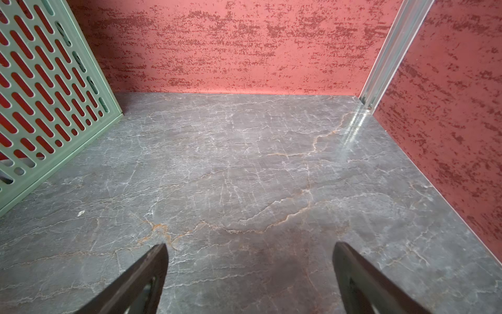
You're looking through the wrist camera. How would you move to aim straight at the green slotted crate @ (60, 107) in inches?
Left 10.1 in, up 1.3 in

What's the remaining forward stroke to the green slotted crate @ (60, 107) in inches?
6.9 in

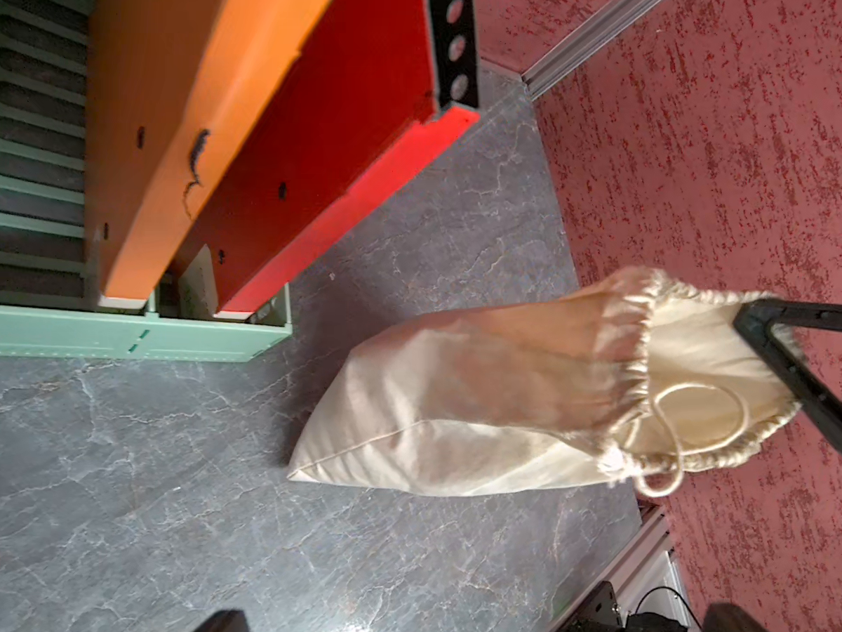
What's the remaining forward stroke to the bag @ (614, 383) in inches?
5.2 in

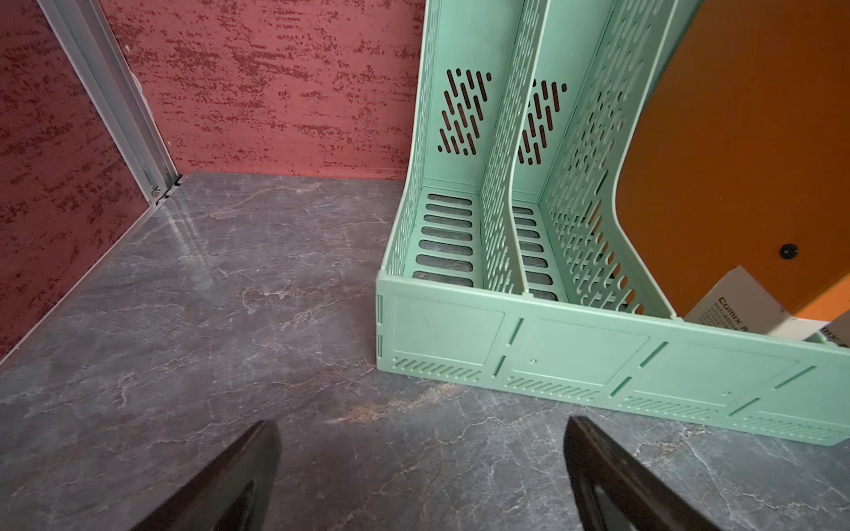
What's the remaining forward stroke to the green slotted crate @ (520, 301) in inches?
2.8 in

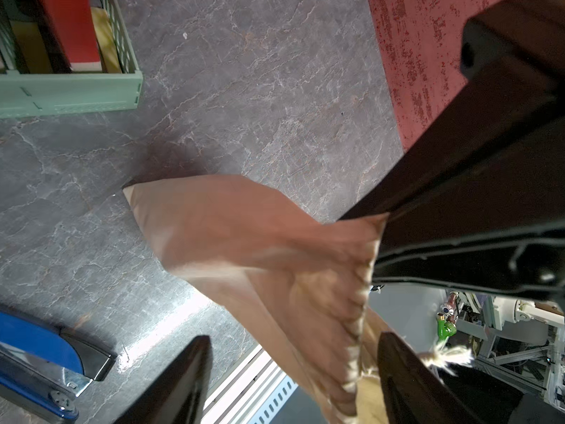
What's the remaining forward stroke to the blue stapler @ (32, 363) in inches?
3.1 in

